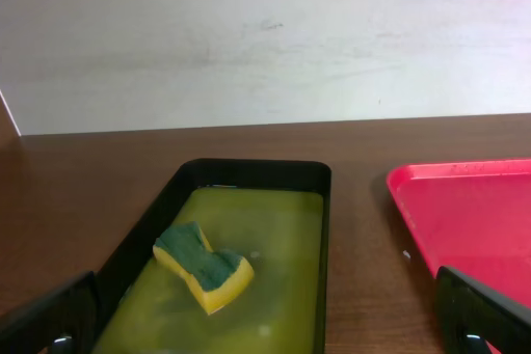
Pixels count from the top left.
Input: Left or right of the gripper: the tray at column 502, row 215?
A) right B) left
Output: A
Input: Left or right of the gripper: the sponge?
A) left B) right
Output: A
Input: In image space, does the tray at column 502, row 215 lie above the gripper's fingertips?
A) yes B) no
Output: A
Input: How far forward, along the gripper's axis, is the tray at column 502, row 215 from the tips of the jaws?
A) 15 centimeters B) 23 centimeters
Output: B
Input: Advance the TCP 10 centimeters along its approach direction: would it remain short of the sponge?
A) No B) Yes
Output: B
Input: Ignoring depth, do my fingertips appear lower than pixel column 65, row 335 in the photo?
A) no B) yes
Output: A
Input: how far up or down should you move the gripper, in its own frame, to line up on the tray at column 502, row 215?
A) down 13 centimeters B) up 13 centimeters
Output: A
